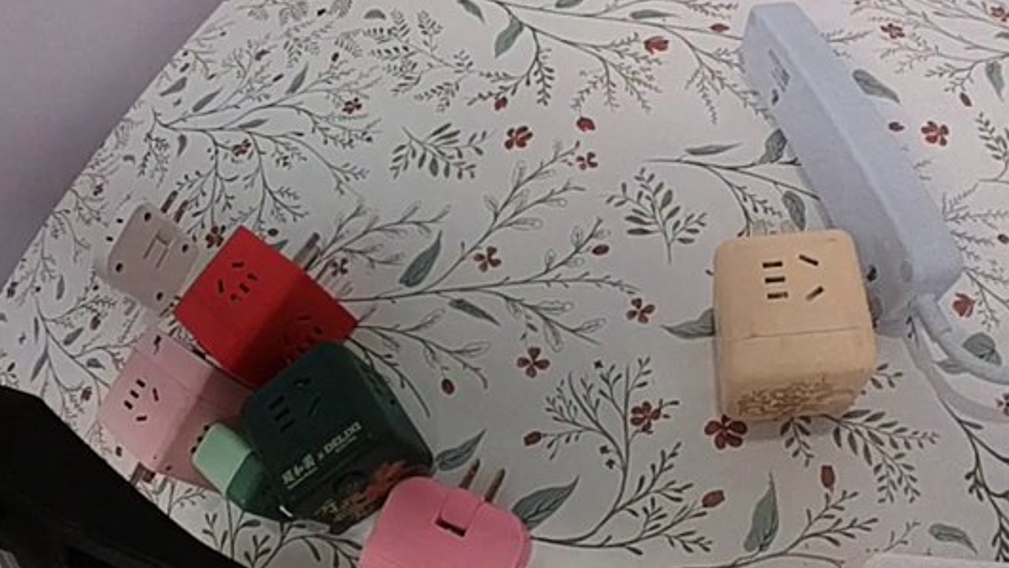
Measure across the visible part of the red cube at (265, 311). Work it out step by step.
Real size ≈ 5.8 cm
Edge pixels: (219, 363), (303, 271)
Size in pixels = √((303 − 219)² + (363 − 271)²) = 125 px
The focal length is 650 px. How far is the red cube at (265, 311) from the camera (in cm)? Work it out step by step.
Distance from the camera = focal length × real size ÷ size in pixels = 650 × 5.8 ÷ 125 = 30.2 cm
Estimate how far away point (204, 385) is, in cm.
28.6
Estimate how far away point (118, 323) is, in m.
0.413
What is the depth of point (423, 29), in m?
0.436
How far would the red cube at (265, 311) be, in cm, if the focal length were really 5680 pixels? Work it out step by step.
Distance from the camera = focal length × real size ÷ size in pixels = 5680 × 5.8 ÷ 125 = 263.6 cm
